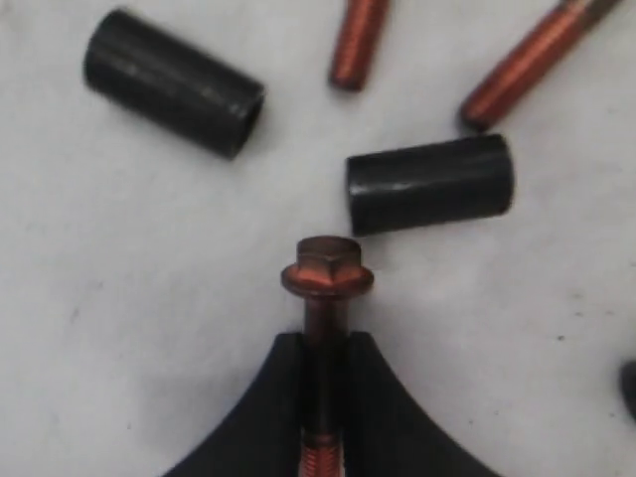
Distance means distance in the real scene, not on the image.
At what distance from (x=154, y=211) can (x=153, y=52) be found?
38mm

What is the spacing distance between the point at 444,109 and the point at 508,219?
0.031m

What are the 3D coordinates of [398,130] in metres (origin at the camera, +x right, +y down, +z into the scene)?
(0.018, -0.021, 0.115)

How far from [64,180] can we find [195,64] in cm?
4.5

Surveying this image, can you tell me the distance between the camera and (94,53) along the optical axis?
98 mm

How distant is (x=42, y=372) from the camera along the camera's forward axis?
0.124 m

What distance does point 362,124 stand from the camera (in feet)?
0.378

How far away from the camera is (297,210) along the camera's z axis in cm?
11.8

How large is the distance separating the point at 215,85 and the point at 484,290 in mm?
80

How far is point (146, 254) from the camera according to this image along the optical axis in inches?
4.70

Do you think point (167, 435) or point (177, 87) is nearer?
point (177, 87)

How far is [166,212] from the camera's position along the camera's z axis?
11.8 cm

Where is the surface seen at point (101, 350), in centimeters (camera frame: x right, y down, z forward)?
(-5.6, 3.3, 12.3)

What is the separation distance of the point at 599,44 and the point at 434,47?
38 millimetres

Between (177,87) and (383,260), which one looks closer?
(177,87)

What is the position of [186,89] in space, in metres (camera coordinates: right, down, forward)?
(-0.028, -0.026, 0.100)

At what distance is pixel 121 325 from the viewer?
0.122 m

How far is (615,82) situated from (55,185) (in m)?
0.134

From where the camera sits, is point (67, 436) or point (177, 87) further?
point (67, 436)

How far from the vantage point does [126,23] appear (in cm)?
9.8

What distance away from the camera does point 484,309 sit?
0.123 meters
